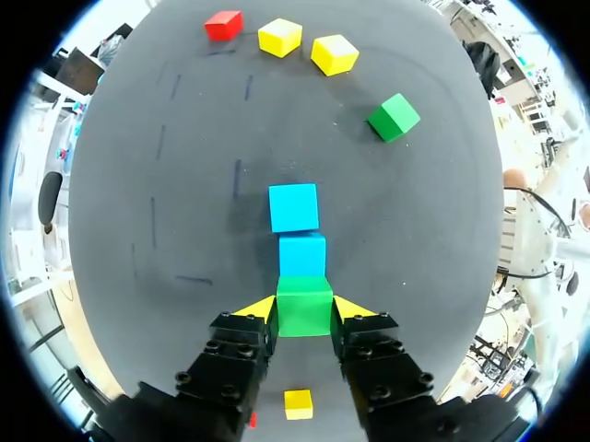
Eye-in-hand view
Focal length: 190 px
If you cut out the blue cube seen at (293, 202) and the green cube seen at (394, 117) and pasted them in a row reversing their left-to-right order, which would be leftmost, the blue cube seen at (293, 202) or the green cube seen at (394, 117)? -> the green cube
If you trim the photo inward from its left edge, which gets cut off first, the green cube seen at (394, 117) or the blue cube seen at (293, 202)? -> the blue cube
